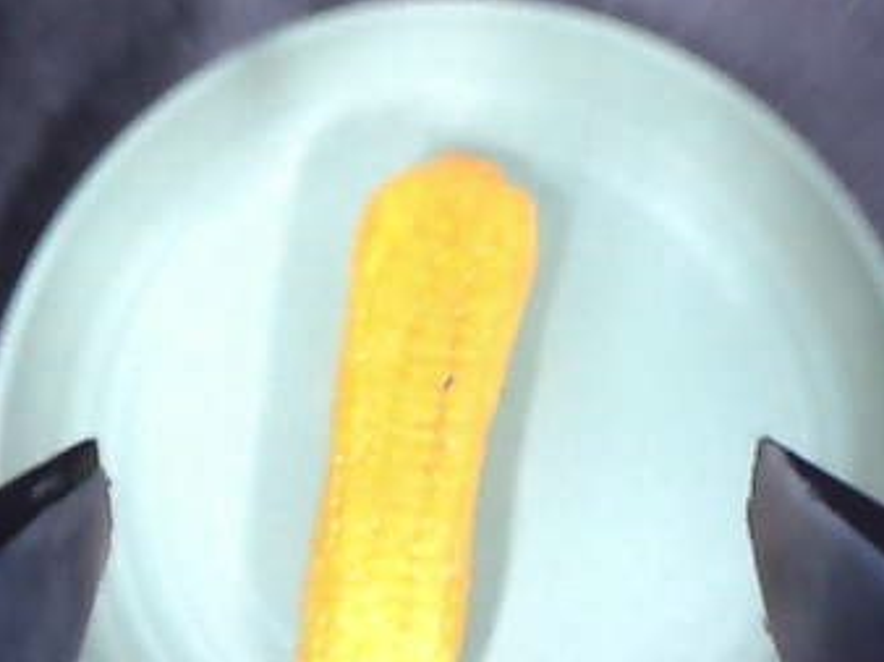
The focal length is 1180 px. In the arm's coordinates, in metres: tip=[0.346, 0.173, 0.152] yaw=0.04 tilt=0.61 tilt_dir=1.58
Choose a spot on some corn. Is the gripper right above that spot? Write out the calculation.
Corn: pixel (419, 464)
Spot straight below the gripper: (415, 493)
Gap right in the image ≈ 0.000 m
Gap up in the image ≈ 0.006 m
Image right, in the arm's axes = (cos(yaw), sin(yaw)) = (cos(0.04), sin(0.04)) = (0.999, 0.040)
Image up, in the arm's axes = (-sin(yaw), cos(yaw)) = (-0.040, 0.999)
Move = gap right * image right + gap up * image up = 0.000 * (0.999, 0.040) + 0.006 * (-0.040, 0.999) = (0.000, 0.006) m
Target = tip + move = (0.346, 0.173) + (0.000, 0.006) = (0.346, 0.179) m
Distance to move = sqrt(0.000^2 + 0.006^2) = 0.006 m
Lined up (within 0.02 m)? 0.006 < 0.02, so yes
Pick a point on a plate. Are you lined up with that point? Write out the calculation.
Plate: pixel (731, 328)
Spot straight below the gripper: (415, 493)
Gap right in the image ≈ 0.074 m
Gap up in the image ≈ 0.039 m
Image right, in the arm's axes = (cos(yaw), sin(yaw)) = (cos(0.04), sin(0.04)) = (0.999, 0.040)
Image up, in the arm's axes = (-sin(yaw), cos(yaw)) = (-0.040, 0.999)
Move = gap right * image right + gap up * image up = 0.074 * (0.999, 0.040) + 0.039 * (-0.040, 0.999) = (0.072, 0.042) m
Target = tip + move = (0.346, 0.173) + (0.072, 0.042) = (0.418, 0.215) m
Distance to move = sqrt(0.072^2 + 0.042^2) = 0.083 m
Lined up (within 0.02 m)? 0.083 >= 0.02, so no
